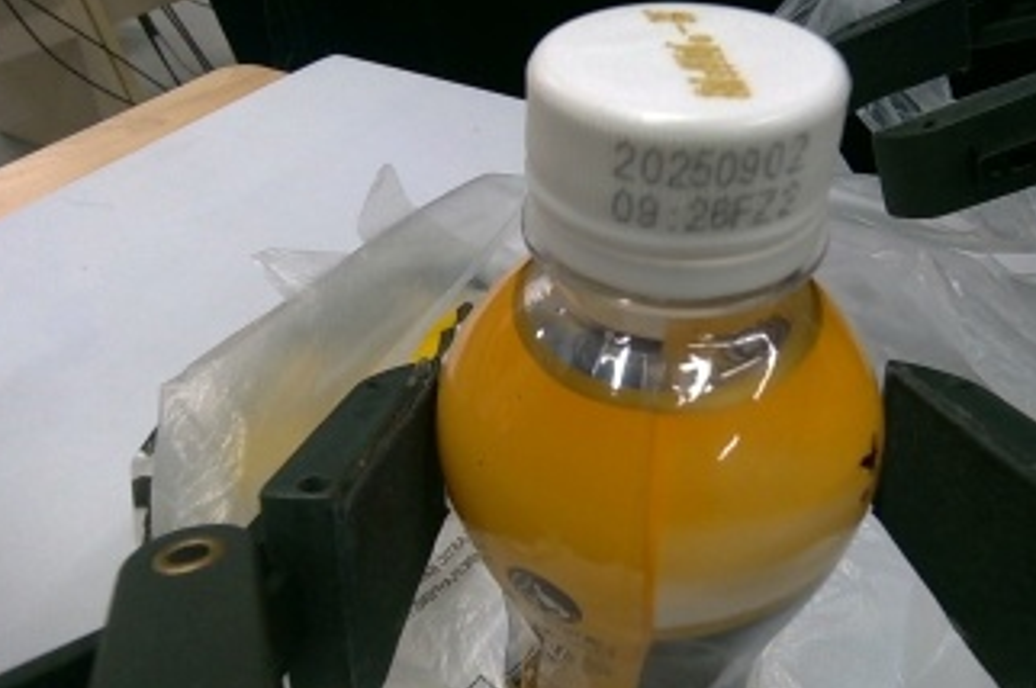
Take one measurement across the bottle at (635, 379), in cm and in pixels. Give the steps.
Physical size ~ 5.2 cm
Endpoints: (442, 379), (873, 379)
Size in the image = 873 - 442 = 431 px
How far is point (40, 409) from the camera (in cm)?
24.7
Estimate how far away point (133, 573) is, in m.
0.061
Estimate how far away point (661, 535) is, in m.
0.069
